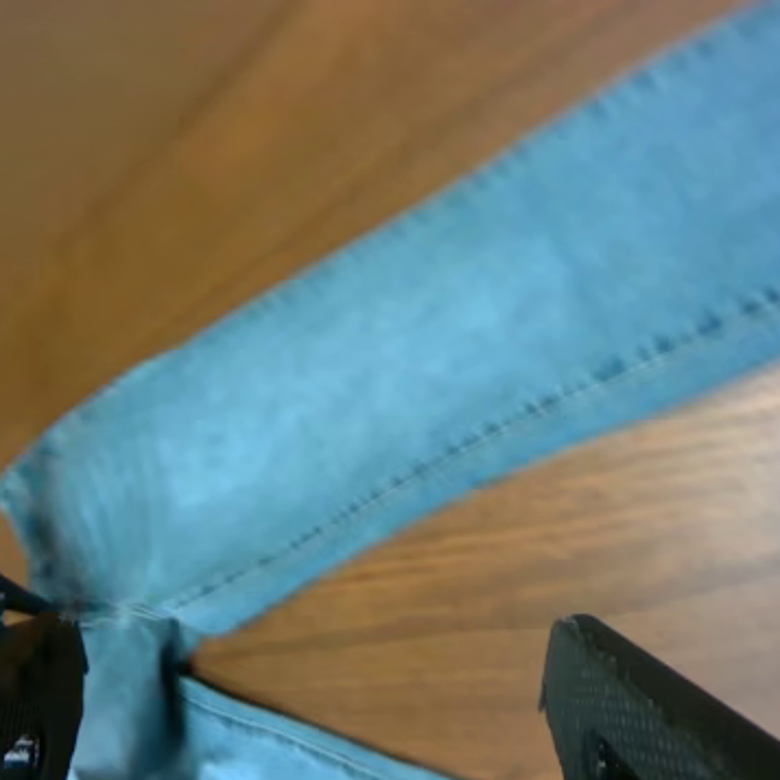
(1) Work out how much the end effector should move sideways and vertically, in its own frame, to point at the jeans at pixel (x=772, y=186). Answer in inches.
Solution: Right 8.1 inches, up 0.9 inches
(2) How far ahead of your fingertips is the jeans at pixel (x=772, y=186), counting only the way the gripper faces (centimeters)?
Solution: 25.7 centimeters
